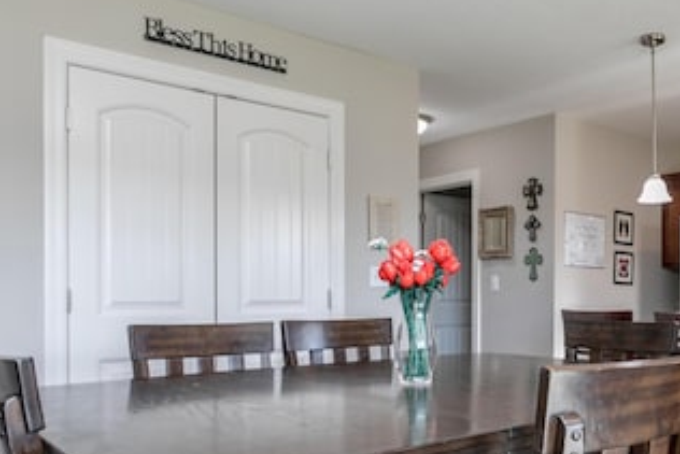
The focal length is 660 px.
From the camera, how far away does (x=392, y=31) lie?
3522mm

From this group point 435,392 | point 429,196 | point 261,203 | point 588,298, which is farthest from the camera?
point 429,196

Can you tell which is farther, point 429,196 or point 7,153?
point 429,196

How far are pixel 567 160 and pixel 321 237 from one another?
206 centimetres

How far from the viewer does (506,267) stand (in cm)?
489

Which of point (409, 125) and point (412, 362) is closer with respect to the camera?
point (412, 362)

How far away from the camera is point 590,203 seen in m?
4.73

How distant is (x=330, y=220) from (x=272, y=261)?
40 cm

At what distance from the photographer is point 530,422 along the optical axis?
1153 mm

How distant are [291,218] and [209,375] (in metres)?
1.56

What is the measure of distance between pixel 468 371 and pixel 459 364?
0.19m

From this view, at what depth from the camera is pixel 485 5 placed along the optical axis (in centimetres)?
315

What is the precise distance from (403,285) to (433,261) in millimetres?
107

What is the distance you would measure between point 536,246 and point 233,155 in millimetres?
2286

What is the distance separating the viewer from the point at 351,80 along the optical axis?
150 inches

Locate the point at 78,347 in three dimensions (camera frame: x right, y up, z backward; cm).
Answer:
(-106, -52, -301)

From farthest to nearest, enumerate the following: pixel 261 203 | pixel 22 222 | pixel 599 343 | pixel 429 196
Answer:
pixel 429 196
pixel 261 203
pixel 22 222
pixel 599 343

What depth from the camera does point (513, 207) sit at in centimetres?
485

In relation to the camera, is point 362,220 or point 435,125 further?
point 435,125

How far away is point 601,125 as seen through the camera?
487 cm

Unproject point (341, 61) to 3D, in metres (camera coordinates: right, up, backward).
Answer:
(0.04, 0.88, -3.79)

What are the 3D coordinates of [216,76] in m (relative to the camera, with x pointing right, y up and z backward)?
(-0.54, 0.69, -3.43)

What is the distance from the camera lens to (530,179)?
4.75m
